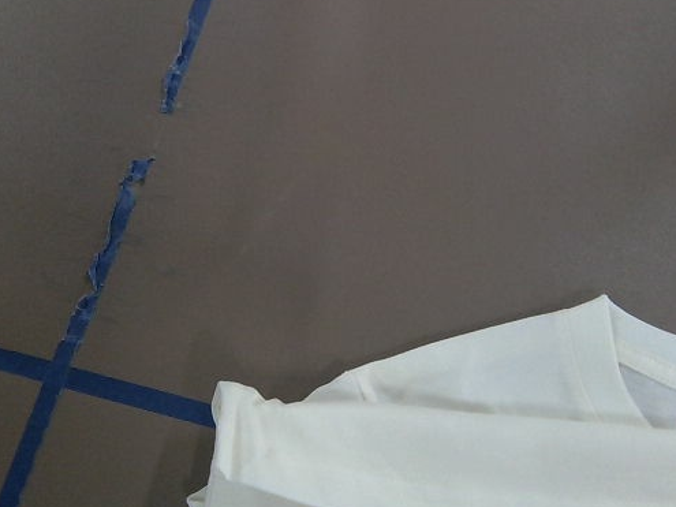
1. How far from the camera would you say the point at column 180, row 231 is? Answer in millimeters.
Maybe 317 mm.
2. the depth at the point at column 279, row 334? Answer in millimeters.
Around 304 mm.
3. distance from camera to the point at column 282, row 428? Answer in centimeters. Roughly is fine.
Its depth is about 28 cm.
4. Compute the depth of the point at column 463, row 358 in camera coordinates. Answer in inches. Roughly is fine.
The depth is 12 in.
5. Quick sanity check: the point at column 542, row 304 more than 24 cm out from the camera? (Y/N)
Y.
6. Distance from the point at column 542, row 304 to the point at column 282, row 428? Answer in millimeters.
I'd say 141 mm.
